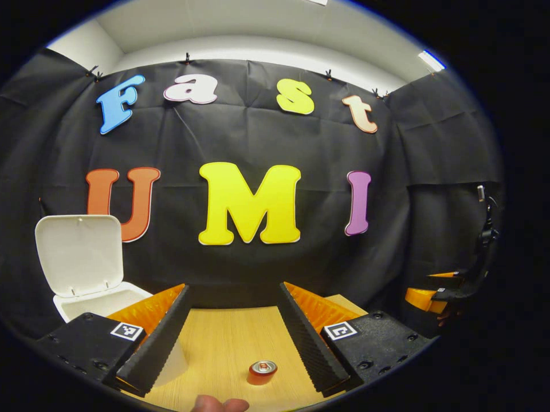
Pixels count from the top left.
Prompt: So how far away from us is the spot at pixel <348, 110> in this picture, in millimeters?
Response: 712 millimeters

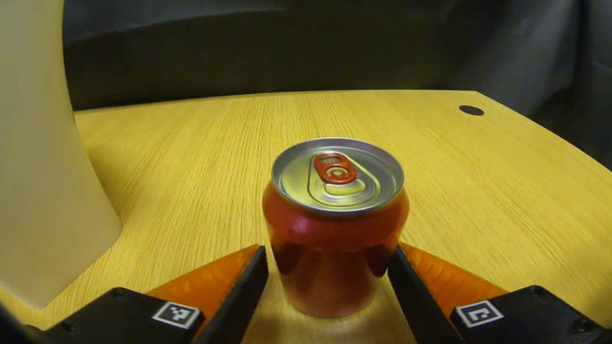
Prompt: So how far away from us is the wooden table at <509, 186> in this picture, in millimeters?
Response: 229 millimeters

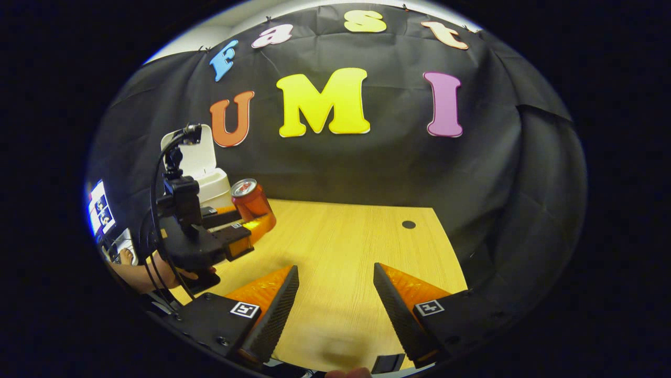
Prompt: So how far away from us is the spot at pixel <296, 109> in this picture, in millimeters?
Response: 561 millimeters

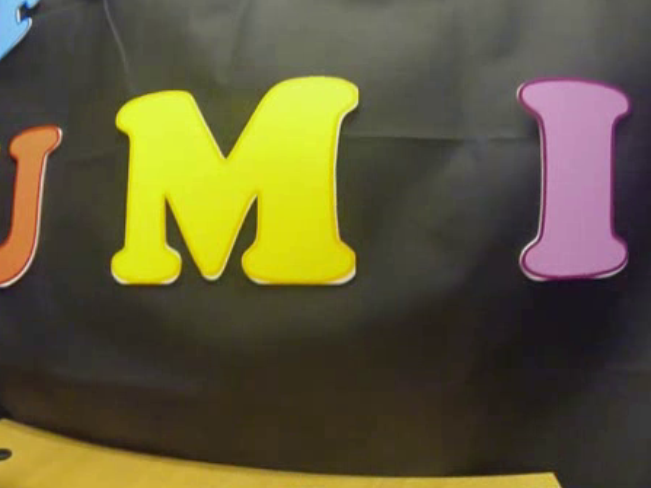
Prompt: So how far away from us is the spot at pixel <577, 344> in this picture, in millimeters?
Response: 536 millimeters

